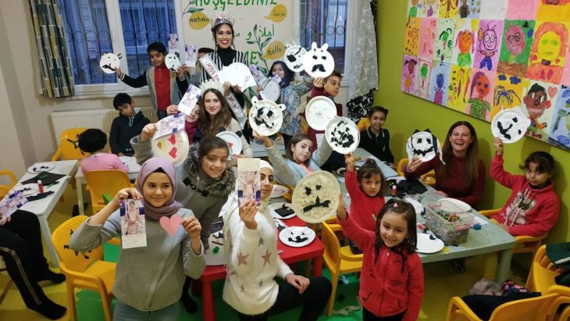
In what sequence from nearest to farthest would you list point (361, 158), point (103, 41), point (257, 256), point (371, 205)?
point (257, 256), point (371, 205), point (361, 158), point (103, 41)

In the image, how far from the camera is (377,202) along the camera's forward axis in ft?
8.35

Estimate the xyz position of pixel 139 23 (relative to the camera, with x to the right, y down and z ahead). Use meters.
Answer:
(-1.81, -1.71, 4.78)

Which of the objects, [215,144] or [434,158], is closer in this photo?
[215,144]

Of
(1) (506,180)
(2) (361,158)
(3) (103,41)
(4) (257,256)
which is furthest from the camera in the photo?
(3) (103,41)

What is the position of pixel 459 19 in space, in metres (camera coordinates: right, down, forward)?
(1.64, -1.33, 3.62)

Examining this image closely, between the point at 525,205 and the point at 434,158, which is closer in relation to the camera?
the point at 525,205

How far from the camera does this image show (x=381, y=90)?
522 cm

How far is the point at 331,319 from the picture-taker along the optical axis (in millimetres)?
2621

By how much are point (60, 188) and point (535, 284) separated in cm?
362

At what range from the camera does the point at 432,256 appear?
2.38m

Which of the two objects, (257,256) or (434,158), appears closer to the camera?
(257,256)

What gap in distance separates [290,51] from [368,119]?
1.14 meters

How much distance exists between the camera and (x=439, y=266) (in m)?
3.24

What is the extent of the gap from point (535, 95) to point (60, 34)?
481 centimetres

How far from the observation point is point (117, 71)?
444cm

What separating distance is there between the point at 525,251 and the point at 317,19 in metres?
3.71

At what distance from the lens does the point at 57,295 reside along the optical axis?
2.89m

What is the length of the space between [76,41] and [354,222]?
4.34m

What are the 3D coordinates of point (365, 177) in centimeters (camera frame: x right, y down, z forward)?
(52, 11, 251)

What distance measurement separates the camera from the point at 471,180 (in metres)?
3.26

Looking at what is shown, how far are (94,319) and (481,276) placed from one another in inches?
115

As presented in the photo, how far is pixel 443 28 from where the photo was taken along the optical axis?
385 cm
